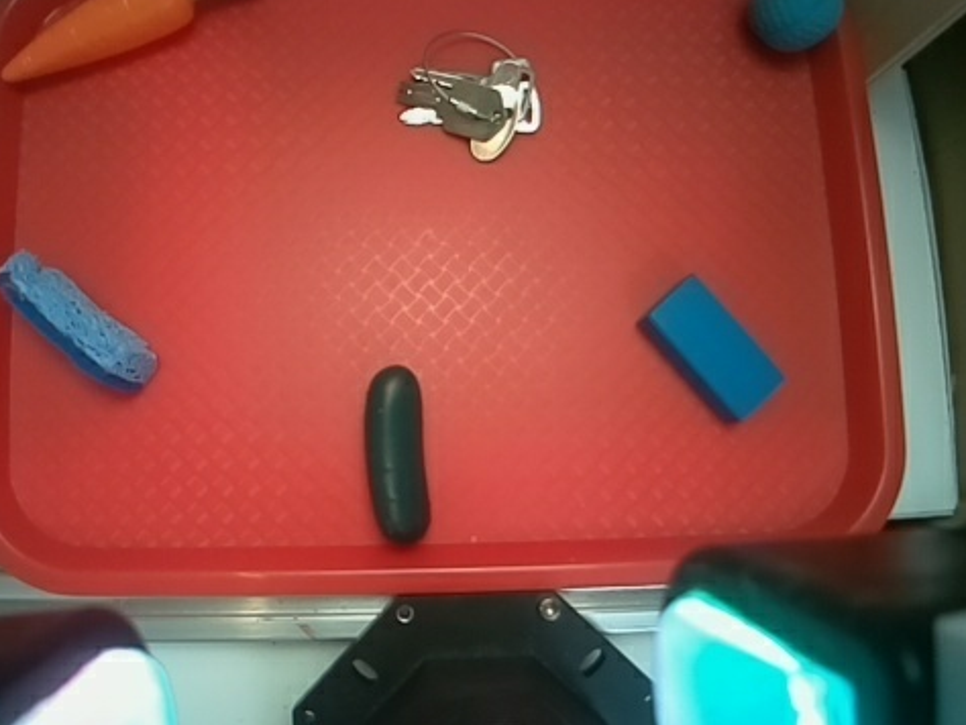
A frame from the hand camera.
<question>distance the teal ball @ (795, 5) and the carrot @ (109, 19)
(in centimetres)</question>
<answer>30.9 cm</answer>
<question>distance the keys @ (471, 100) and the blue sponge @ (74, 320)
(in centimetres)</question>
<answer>19.7 cm</answer>
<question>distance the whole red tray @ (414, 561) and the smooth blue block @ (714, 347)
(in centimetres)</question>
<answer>15.8 cm</answer>
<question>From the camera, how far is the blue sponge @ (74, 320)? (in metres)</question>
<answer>0.270 m</answer>
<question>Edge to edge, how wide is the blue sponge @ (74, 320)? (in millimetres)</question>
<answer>23 mm</answer>
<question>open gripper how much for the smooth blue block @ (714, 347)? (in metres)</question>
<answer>0.034 m</answer>
